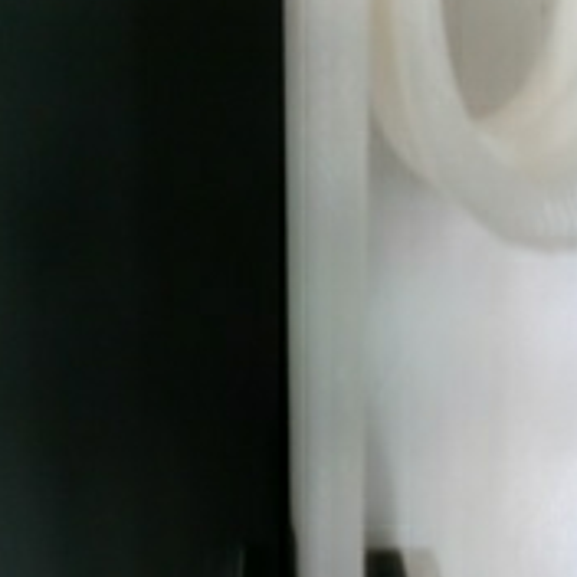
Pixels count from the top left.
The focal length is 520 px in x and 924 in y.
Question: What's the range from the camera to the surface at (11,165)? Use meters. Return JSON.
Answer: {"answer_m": 0.083}

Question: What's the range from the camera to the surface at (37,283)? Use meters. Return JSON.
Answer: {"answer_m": 0.086}

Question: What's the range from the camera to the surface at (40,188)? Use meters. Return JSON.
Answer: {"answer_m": 0.084}

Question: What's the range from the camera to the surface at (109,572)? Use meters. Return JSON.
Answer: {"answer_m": 0.093}

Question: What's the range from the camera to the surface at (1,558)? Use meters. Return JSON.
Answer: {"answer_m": 0.091}

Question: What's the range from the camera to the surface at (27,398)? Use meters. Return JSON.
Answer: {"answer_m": 0.088}

